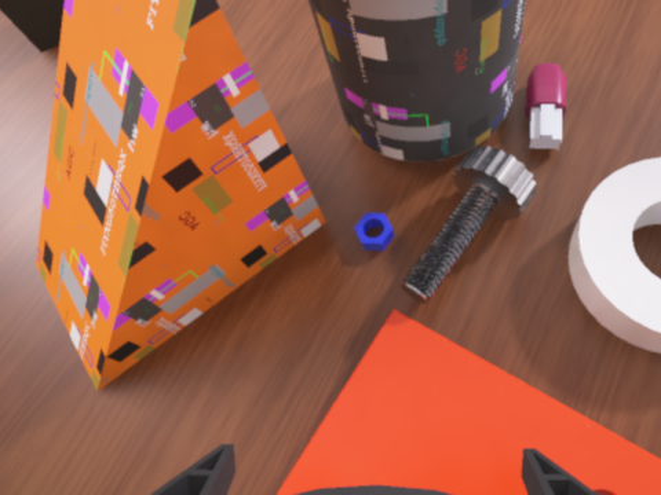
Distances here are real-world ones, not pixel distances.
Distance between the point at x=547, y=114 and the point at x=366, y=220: 3.2 inches
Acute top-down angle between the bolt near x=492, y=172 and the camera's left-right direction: 51°
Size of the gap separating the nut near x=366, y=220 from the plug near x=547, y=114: 2.5 inches
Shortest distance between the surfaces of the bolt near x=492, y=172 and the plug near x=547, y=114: 0.9 inches
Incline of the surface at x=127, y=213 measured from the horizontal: 47°
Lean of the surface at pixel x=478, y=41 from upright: 0°
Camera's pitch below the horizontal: 62°
